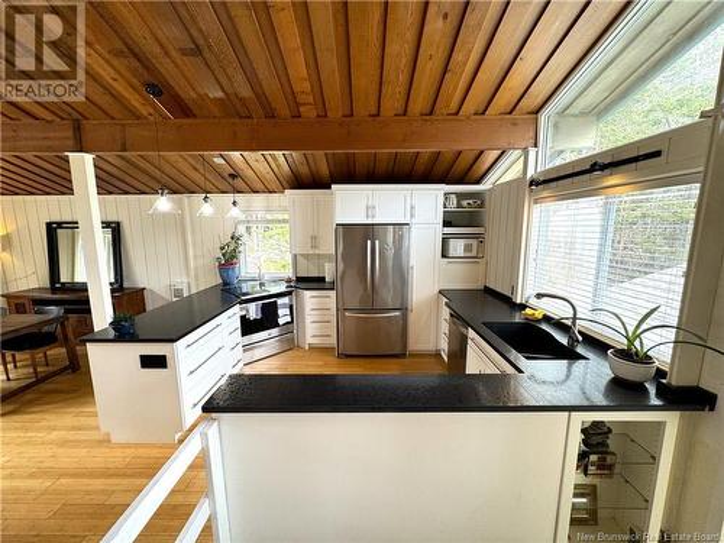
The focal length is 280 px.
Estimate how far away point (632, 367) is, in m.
1.295
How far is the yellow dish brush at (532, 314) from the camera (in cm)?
246.7
